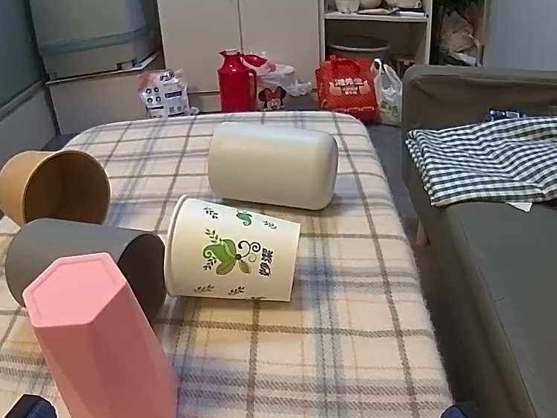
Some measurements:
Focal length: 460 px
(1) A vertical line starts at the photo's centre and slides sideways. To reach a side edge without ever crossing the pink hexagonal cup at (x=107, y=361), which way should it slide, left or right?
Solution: right
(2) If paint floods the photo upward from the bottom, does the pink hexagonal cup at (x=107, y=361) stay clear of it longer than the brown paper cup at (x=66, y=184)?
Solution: no
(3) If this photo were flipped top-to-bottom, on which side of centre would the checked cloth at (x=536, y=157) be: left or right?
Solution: right
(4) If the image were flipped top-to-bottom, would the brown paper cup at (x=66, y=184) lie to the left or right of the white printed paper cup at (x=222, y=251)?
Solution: left
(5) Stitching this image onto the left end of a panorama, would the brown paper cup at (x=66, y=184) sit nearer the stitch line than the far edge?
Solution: no
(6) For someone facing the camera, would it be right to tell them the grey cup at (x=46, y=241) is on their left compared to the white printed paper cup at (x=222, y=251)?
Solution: no
